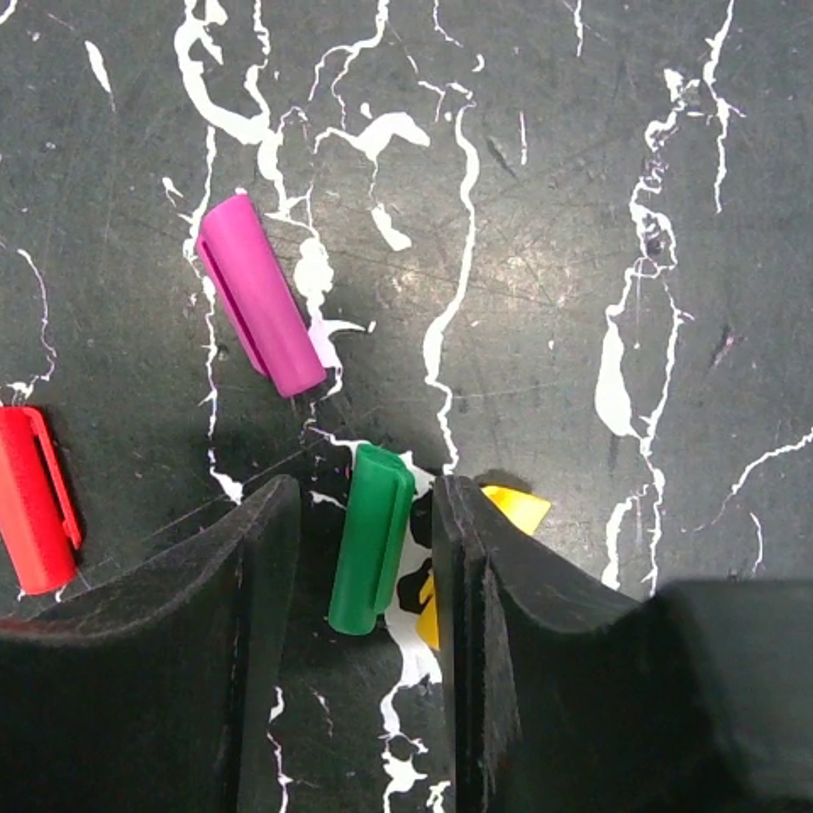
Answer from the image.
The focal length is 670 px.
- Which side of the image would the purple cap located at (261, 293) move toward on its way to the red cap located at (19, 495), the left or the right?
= left
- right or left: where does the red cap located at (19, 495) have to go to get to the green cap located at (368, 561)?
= right
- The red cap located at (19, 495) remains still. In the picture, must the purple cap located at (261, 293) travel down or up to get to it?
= down
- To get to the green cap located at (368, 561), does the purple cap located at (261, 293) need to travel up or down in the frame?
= down
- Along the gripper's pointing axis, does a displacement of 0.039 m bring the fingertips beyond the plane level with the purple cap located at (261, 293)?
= yep
